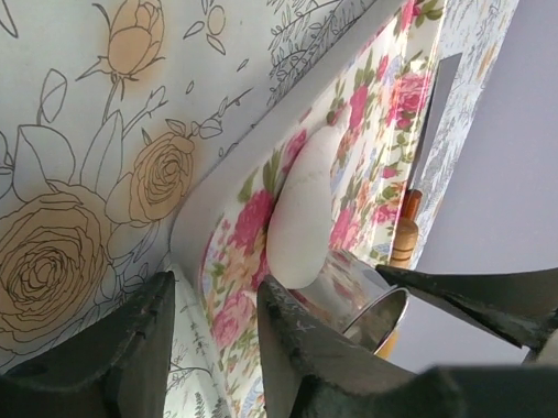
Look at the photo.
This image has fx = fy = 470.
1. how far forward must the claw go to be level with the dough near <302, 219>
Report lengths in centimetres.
4.4 centimetres
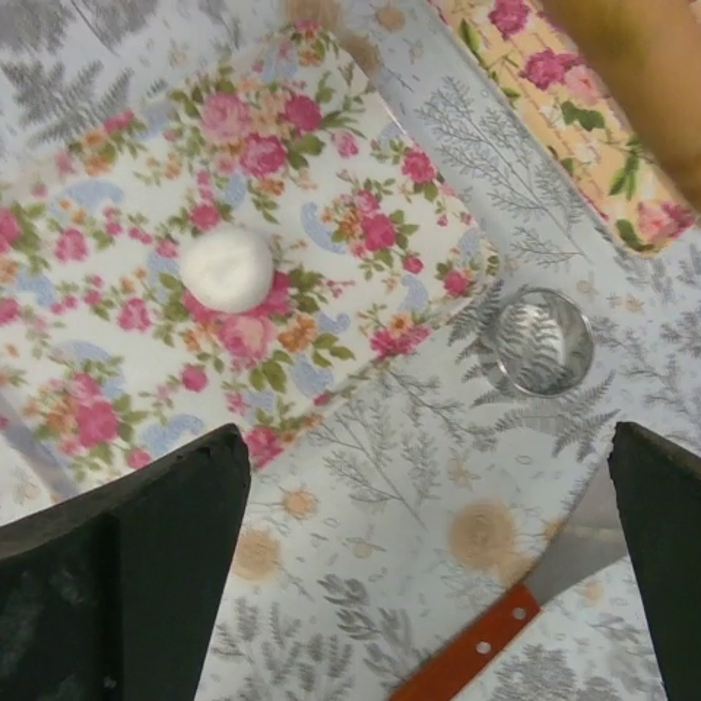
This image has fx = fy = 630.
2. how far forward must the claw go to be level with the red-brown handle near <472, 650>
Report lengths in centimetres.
2.7 centimetres
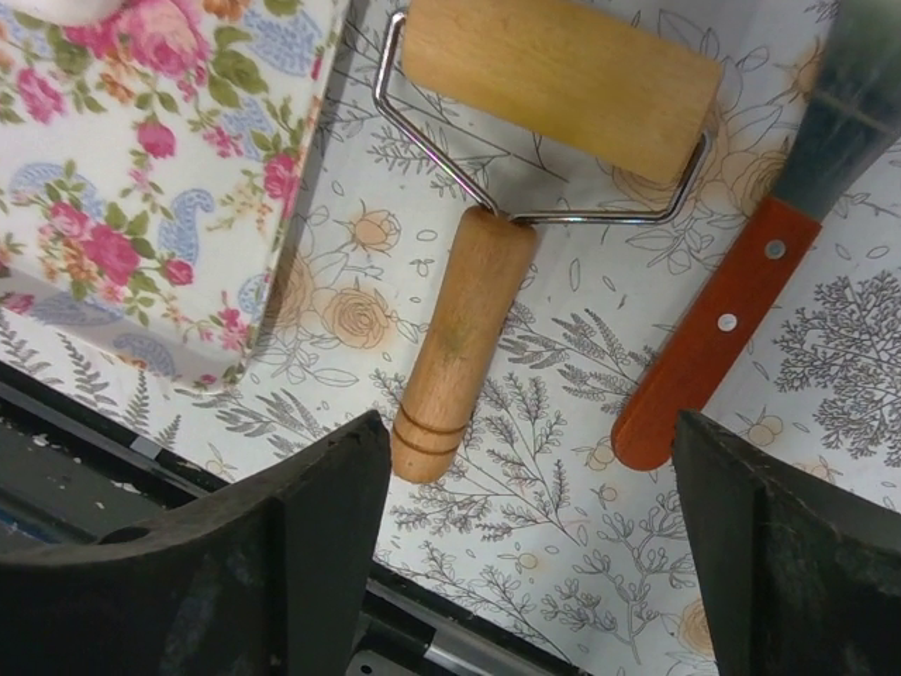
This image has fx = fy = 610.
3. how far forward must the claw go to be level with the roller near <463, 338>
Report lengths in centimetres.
6.5 centimetres
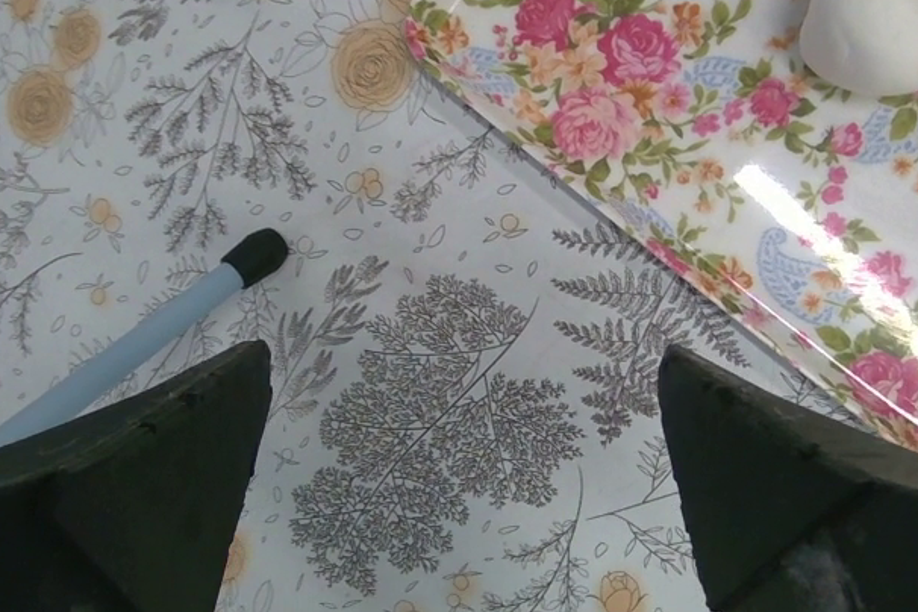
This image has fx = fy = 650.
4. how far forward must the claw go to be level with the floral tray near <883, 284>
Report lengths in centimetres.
7.0 centimetres
